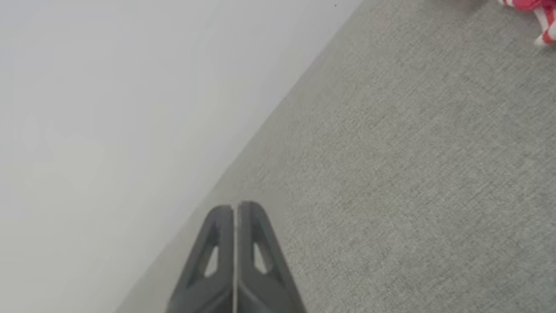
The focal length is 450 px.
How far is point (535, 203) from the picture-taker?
0.591ft

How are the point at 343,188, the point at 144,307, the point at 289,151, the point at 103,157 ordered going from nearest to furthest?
the point at 343,188 < the point at 289,151 < the point at 144,307 < the point at 103,157

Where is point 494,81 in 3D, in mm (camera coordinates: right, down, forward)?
(102, -36, 222)

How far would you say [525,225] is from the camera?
0.18 m

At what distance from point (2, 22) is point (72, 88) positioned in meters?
0.11

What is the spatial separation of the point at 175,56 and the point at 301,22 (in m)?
0.17

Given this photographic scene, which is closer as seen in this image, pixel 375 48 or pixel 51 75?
pixel 375 48

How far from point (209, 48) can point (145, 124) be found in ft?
0.45

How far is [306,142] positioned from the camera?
0.33 m

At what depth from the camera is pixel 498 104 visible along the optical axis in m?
0.21

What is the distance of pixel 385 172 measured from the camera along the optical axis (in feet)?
0.82

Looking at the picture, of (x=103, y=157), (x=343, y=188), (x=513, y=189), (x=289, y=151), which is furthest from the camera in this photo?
(x=103, y=157)

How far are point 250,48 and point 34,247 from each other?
0.42 metres

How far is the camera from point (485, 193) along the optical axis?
198 millimetres

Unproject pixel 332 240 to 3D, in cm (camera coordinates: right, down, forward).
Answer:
(3.0, 4.7, 25.8)

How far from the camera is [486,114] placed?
0.22 metres

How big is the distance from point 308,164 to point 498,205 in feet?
0.47

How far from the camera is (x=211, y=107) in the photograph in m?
0.61

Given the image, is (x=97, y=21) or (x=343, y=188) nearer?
(x=343, y=188)

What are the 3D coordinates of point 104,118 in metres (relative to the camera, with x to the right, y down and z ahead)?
(-0.232, -0.051, 0.572)

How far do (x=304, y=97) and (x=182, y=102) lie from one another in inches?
10.34

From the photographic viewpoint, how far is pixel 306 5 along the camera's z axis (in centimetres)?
57.0

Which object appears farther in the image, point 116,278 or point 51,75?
point 116,278
